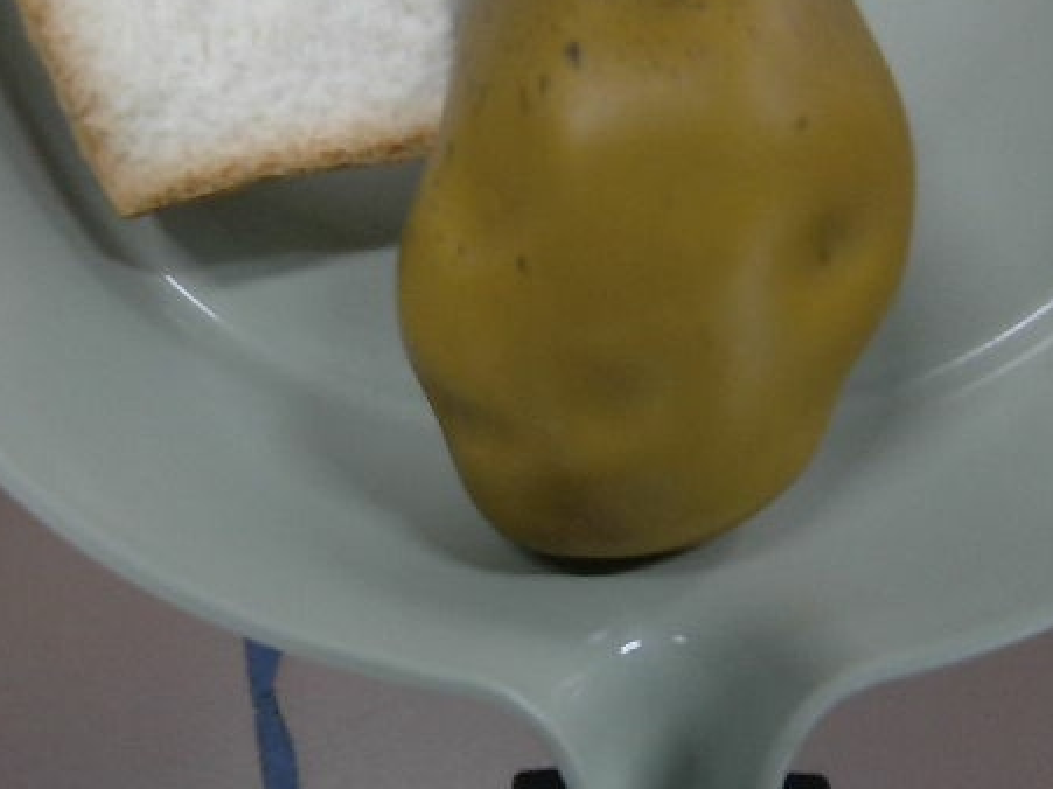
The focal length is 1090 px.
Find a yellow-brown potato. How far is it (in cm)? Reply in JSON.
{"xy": [659, 236], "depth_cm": 12.1}
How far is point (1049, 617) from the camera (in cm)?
13.4
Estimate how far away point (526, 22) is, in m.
0.12
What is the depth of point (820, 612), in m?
0.15
